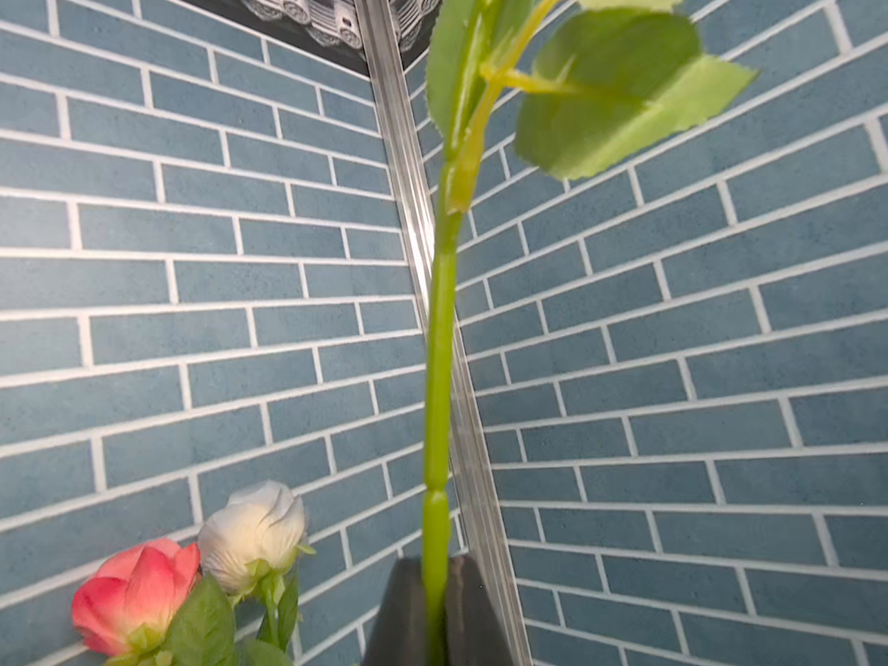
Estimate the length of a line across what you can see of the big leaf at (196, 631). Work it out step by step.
Actual span ~ 3.9 cm
Edge pixels: (166, 633), (234, 629)
Span in the image = sqrt((234 - 166)**2 + (633 - 629)**2) = 68 px
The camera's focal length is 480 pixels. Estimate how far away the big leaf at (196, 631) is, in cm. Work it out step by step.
Distance = focal length * actual span / span in the image = 480 * 3.9 / 68 = 27.5 cm
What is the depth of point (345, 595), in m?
0.456
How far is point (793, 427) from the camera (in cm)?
36.1
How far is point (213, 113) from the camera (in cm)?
46.7
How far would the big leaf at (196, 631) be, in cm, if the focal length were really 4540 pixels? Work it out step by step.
Distance = focal length * actual span / span in the image = 4540 * 3.9 / 68 = 260.4 cm
